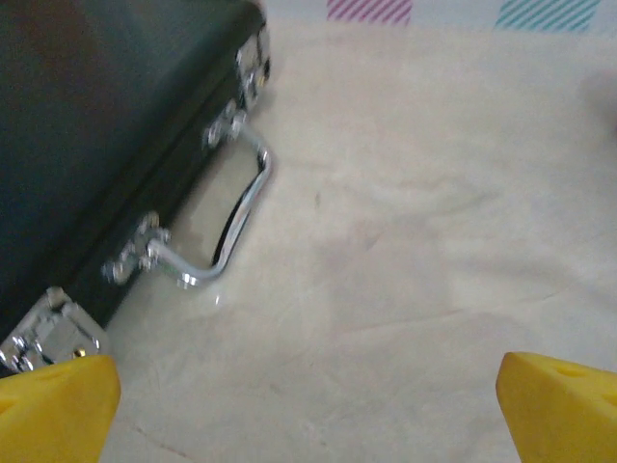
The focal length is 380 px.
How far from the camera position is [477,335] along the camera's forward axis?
0.545 feet

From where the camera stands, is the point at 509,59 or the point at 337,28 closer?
the point at 509,59

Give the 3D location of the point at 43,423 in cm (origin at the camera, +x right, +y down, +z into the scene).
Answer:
(-4.7, 3.5, 6.9)

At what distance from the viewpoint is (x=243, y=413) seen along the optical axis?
0.485 feet

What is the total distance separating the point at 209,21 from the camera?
227 mm

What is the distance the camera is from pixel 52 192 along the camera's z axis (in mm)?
138

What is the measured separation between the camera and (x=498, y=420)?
14.4cm

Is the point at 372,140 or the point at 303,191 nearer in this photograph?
the point at 303,191

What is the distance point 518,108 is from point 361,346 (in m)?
0.225

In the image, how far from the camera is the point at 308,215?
0.214m

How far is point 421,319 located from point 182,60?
17.8cm

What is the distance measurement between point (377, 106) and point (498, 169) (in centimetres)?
9.9

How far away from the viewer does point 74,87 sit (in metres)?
0.184

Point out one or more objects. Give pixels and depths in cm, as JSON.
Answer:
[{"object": "black case", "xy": [88, 145], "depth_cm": 15.6}]

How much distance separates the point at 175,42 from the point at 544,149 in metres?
0.238

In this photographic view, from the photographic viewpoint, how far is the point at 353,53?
1.117 ft

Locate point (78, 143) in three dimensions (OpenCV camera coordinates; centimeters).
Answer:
(-9.3, -3.7, 15.6)
